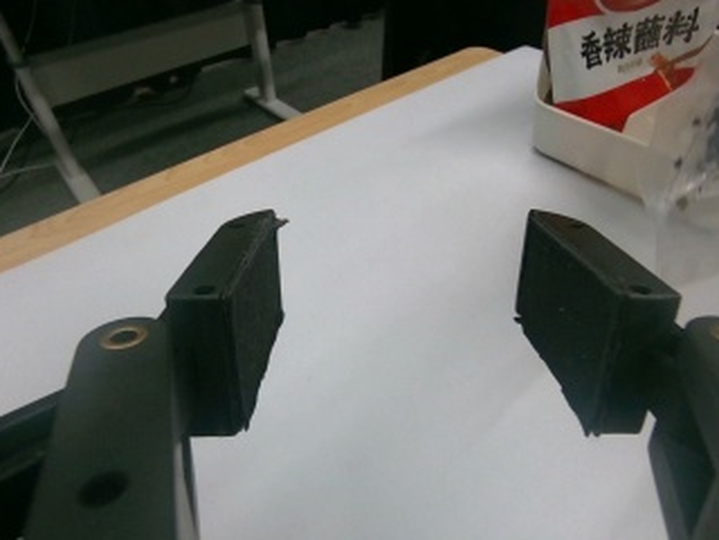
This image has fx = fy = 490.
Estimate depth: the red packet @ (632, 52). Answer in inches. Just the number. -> 15.4
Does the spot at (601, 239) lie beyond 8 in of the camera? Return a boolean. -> false
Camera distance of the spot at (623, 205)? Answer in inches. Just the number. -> 15.1
